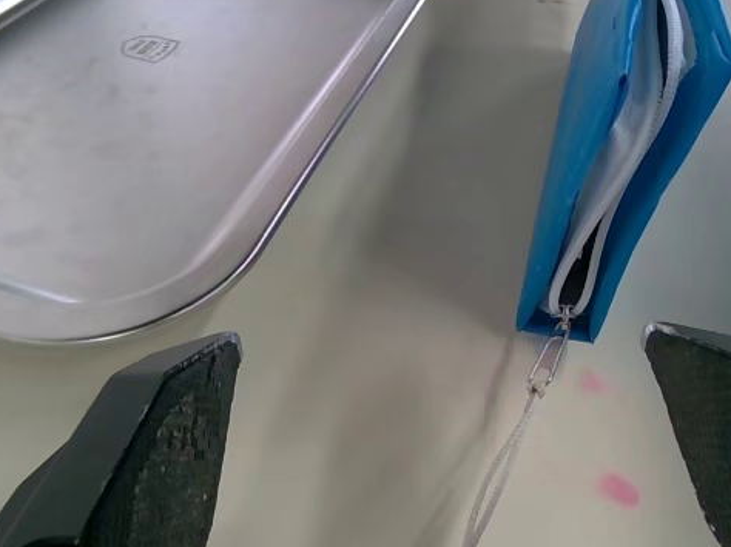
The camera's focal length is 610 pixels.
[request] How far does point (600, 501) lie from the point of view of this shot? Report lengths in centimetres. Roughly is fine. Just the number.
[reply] 14
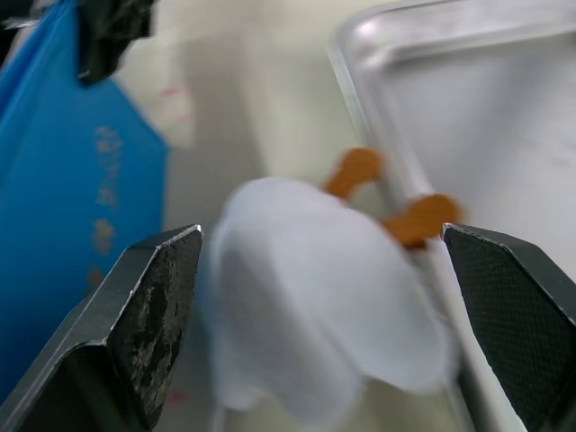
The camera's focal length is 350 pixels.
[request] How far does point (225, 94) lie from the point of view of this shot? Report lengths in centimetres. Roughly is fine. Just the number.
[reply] 22
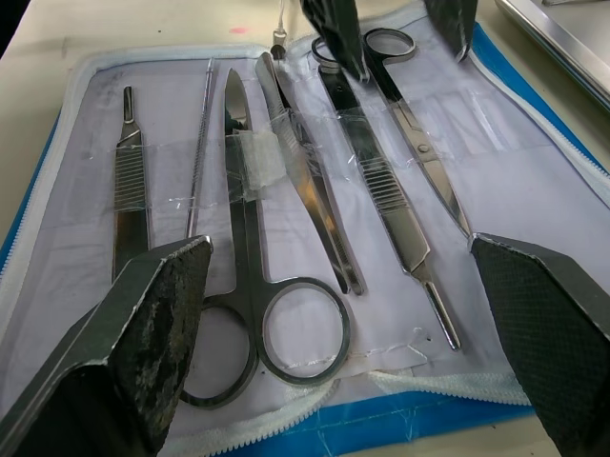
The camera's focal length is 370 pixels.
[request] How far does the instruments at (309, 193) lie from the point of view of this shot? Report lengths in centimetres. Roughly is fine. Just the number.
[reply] 12
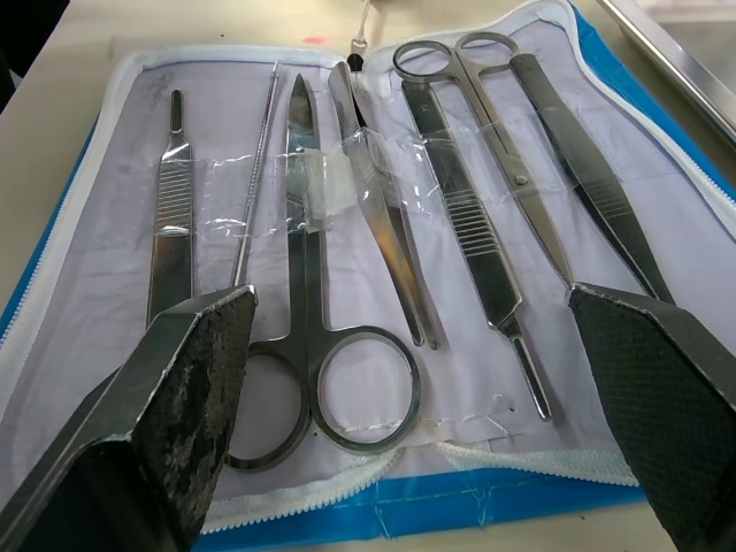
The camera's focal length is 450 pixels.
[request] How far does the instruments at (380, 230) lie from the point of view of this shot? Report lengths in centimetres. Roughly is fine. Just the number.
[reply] 11
